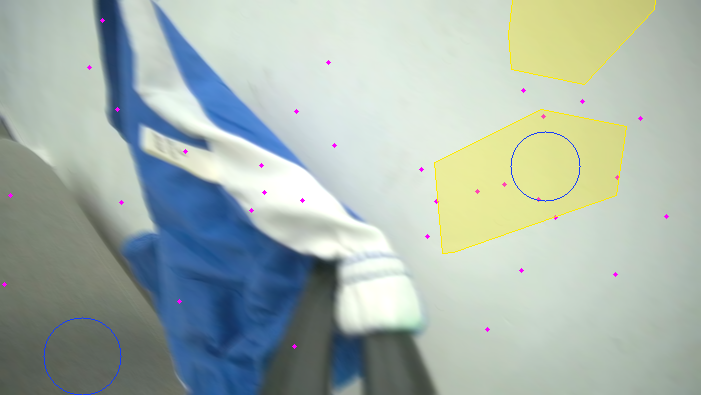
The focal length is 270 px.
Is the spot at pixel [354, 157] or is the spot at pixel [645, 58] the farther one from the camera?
spot at pixel [354, 157]
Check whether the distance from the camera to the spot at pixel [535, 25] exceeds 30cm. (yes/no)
no
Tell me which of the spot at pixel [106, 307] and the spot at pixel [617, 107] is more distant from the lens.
spot at pixel [106, 307]
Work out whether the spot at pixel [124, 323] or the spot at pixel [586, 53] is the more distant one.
spot at pixel [124, 323]
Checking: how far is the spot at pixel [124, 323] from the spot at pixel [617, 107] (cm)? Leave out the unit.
55.1
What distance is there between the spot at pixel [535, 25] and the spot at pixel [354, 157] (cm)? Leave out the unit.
13.3
